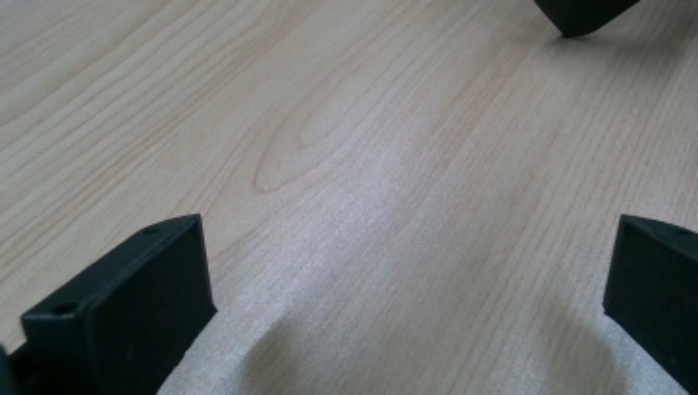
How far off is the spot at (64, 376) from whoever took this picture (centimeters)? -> 5.9 centimeters
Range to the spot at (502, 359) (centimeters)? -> 9.6 centimeters
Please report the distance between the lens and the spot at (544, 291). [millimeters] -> 104 millimeters
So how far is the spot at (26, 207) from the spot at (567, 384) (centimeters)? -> 17.1 centimeters
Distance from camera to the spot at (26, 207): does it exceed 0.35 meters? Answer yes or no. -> No
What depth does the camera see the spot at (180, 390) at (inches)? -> 4.1 inches
